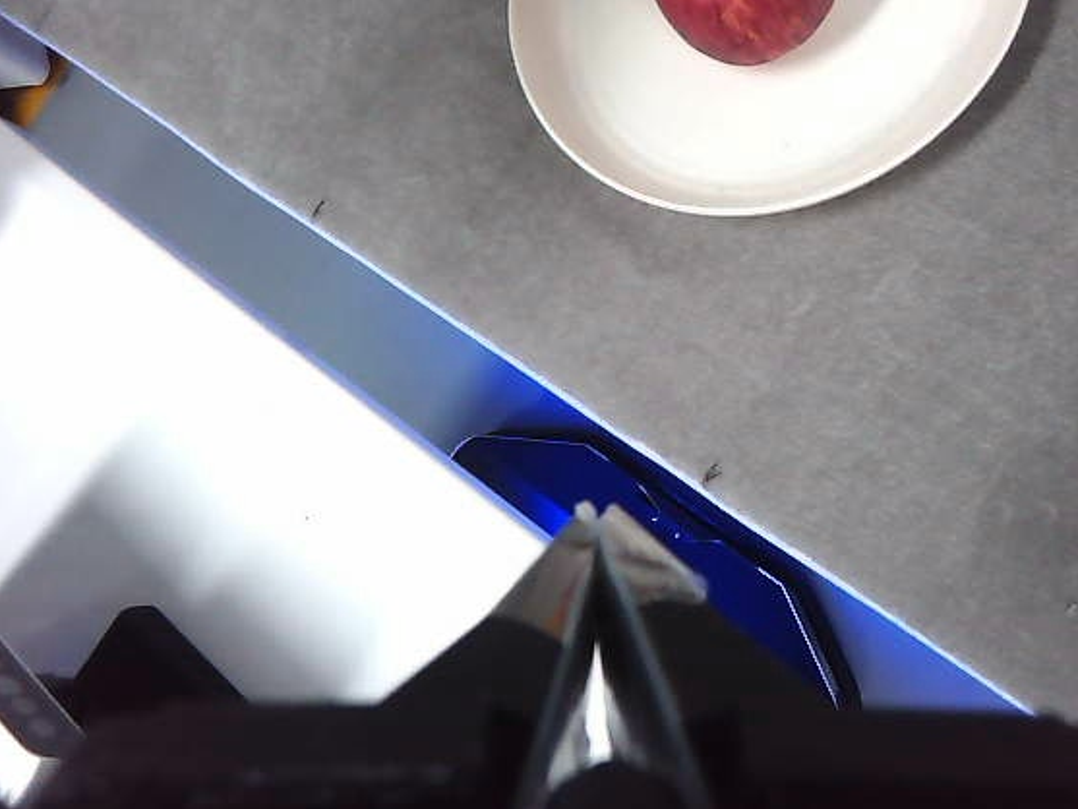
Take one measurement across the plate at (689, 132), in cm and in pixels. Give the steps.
Real size: about 18.7 cm
Opposite edges: (515, 59), (999, 59)
Size in pixels = 999 - 515 = 484 px
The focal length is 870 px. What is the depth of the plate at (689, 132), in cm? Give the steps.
Depth = focal length * real size / size in pixels = 870 * 18.7 / 484 = 33.6 cm
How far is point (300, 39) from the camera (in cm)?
42.4
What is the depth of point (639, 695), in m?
0.09
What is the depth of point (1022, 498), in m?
0.30
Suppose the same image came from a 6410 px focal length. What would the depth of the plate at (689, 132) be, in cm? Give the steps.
Depth = focal length * real size / size in pixels = 6410 * 18.7 / 484 = 247.7 cm
